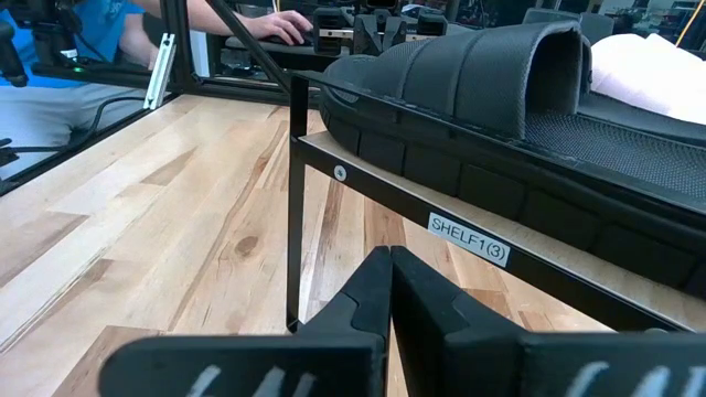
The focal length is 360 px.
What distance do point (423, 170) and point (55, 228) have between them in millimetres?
347

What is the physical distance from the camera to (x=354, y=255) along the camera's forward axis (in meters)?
0.340

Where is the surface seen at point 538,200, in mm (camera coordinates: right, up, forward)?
(63, 0, 125)

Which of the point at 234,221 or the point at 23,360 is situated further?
the point at 234,221

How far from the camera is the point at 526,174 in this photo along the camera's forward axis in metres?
0.124

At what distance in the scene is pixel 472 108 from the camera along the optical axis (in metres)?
0.132

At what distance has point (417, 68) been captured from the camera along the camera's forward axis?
0.145 m

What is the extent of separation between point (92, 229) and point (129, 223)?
0.030 metres

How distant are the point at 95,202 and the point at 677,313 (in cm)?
44.4

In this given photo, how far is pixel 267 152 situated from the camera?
20.26 inches

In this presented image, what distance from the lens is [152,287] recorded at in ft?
0.907

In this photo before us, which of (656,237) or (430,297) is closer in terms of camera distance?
(430,297)

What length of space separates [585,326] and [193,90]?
730mm

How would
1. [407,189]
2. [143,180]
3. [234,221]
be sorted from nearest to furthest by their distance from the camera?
1. [407,189]
2. [234,221]
3. [143,180]

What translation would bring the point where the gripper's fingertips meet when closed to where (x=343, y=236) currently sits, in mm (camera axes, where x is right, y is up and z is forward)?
(-27, -19, 255)

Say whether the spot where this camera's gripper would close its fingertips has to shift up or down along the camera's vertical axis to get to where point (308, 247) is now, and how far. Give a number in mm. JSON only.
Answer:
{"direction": "down", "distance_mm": 28}

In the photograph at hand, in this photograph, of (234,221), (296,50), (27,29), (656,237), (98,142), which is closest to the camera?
(656,237)

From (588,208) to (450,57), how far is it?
0.073 meters

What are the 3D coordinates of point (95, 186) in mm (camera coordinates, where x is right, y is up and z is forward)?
(-286, 13, 383)

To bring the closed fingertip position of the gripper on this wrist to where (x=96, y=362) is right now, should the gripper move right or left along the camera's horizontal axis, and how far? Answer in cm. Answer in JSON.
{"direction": "left", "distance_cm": 17.4}

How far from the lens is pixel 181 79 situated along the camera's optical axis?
68.8 cm

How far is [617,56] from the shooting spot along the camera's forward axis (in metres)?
0.254

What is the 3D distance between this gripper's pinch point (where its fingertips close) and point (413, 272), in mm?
25

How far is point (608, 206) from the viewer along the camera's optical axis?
0.114m

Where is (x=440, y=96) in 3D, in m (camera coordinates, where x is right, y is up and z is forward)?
(0.031, 0.040, 0.139)

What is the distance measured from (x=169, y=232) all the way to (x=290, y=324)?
0.159 meters

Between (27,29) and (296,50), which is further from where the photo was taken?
(296,50)
